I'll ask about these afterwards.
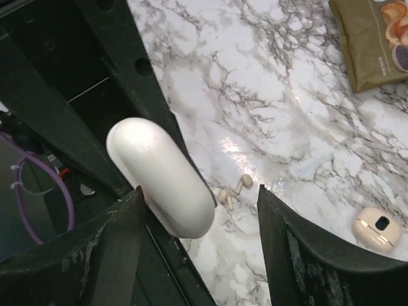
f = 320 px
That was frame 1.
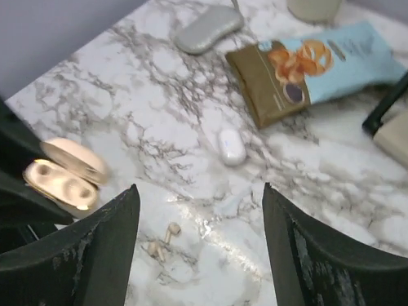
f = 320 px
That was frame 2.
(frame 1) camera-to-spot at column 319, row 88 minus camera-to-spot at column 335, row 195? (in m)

Close to 0.069m.

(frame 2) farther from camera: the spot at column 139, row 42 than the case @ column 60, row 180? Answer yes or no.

Yes

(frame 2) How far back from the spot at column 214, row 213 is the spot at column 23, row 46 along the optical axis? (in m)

Roughly 0.205m farther from the camera.

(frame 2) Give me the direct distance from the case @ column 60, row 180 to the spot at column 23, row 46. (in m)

About 0.579m, straight-line.

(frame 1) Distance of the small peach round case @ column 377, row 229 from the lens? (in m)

That's 0.380m.

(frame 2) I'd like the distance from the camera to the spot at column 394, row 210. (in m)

Roughly 0.430m.

